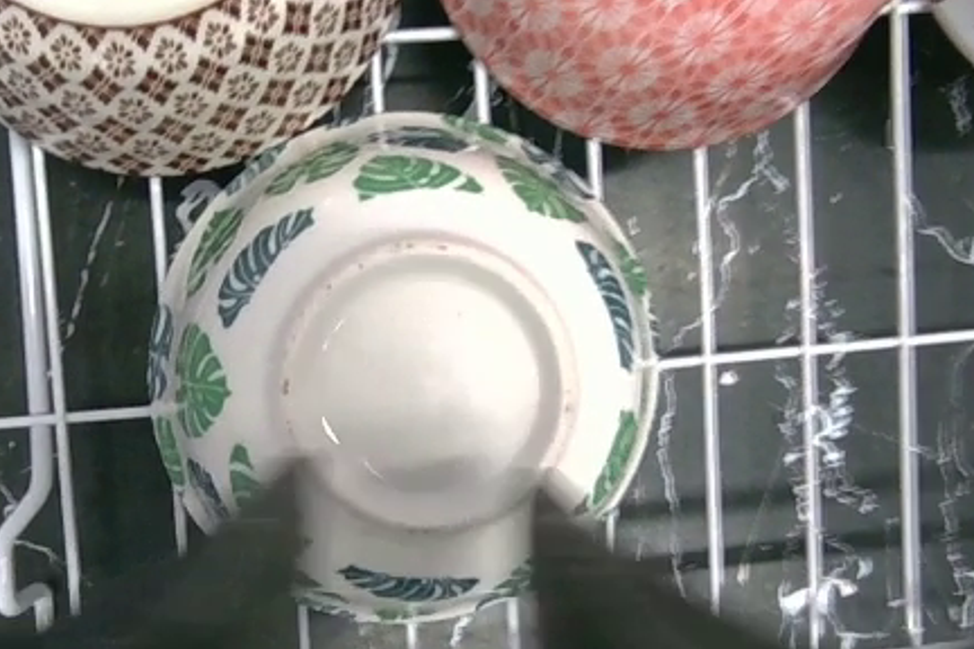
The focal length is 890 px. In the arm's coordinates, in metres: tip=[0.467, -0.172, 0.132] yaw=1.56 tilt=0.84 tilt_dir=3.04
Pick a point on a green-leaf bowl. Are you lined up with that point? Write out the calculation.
Green-leaf bowl: pixel (418, 352)
Spot straight below the gripper: (412, 481)
Offset right in the image ≈ 0.000 m
Offset up in the image ≈ 0.022 m
Image right, in the arm's axes = (cos(yaw), sin(yaw)) = (cos(1.56), sin(1.56)) = (0.011, 1.000)
Image up, in the arm's axes = (-sin(yaw), cos(yaw)) = (-1.000, 0.011)
Move = offset right × image right + offset up × image up = 0.000 × (0.011, 1.000) + 0.022 × (-1.000, 0.011) = (-0.022, 0.000) m
New position = tip + move = (0.467, -0.172) + (-0.022, 0.000) = (0.445, -0.172) m
Length of the move = √((-0.022)² + 0.000²) = 0.022 m
Lined up (within 0.02 m)? 0.022 ≥ 0.02, so no
